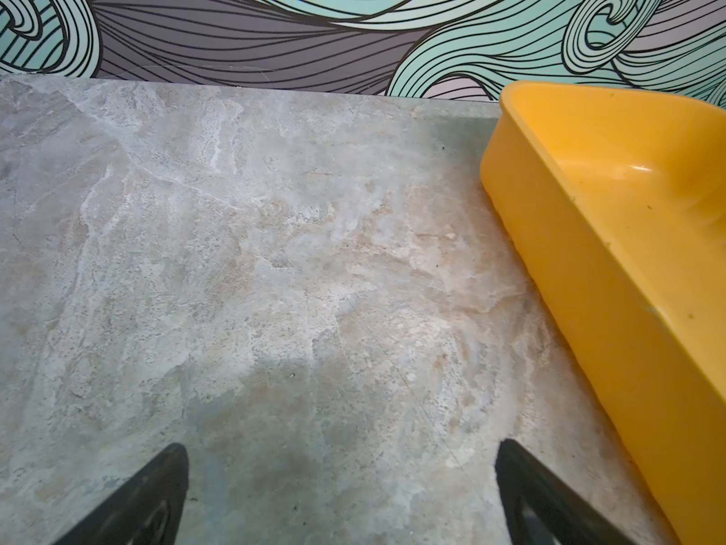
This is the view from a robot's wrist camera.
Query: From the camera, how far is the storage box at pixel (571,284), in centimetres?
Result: I'd say 19.6 centimetres.
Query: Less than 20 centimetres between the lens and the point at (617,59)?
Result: Nope.
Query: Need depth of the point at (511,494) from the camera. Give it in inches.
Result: I'd estimate 3.4 inches.
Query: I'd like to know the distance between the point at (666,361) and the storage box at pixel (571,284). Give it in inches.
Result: Roughly 2.3 inches.
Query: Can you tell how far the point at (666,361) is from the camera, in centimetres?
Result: The camera is 14.6 centimetres from the point at (666,361).
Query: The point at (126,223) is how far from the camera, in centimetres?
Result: I'd say 20.2 centimetres.
